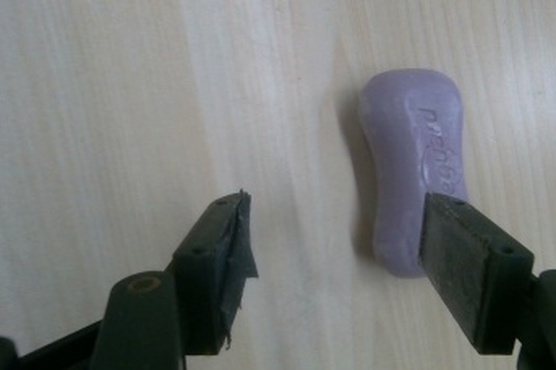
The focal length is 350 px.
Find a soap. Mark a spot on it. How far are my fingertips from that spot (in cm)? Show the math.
Where the fingertips would meet: pixel (331, 221), depth: about 11.2 cm
Soap: pixel (414, 166), depth: about 14.7 cm
Ahead = object depth - fingertip depth = 14.7 - 11.2 = 3.5 cm
Right of the fingertips: about 3.7 cm
Down from the fingertips: about -2.1 cm
Straight-line distance = sqrt(ahead^2 + right^2 + down^2) = sqrt(3.5^2 + 3.7^2 + (-2.1)^2) = 5.5 cm
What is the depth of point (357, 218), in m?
0.171
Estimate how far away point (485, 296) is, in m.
0.071
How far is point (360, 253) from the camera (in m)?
0.173
